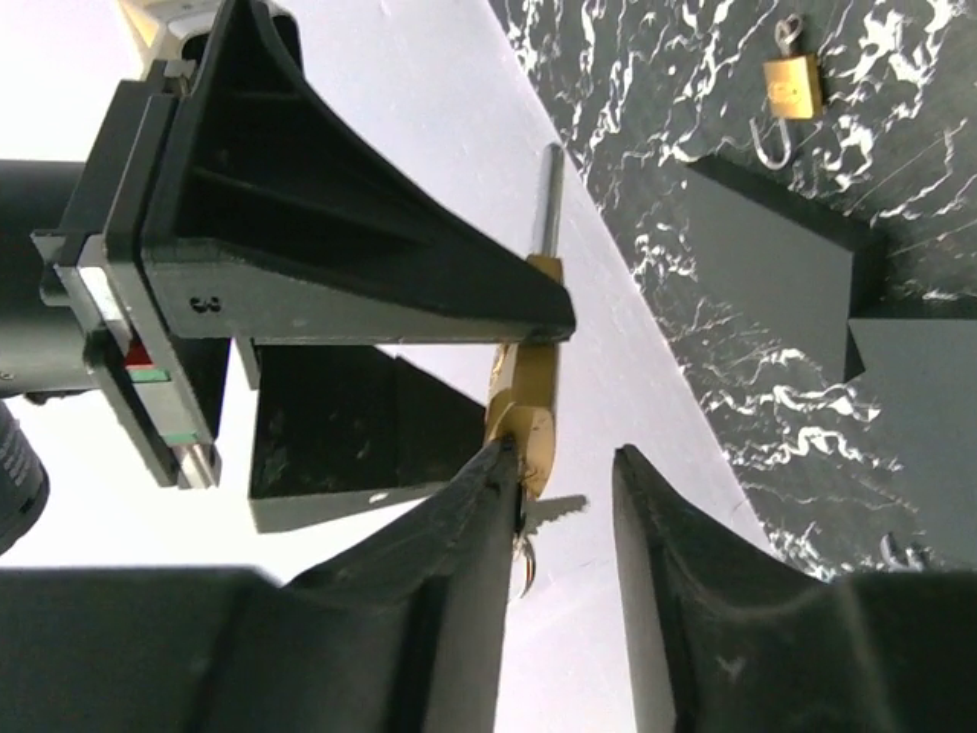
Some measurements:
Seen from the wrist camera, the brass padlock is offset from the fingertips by 4.6 inches to the right.
